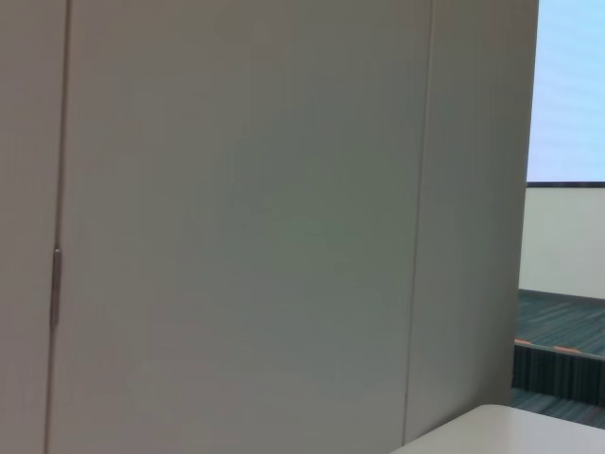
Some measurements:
Comparing how far pixel x=74, y=439 and pixel x=394, y=125 are from the camera, the farther is pixel x=394, y=125.
Looking through the camera, pixel x=257, y=210 is about 17.7 in away.
Pixel x=25, y=88 and pixel x=398, y=408 are 19.5 in apart.
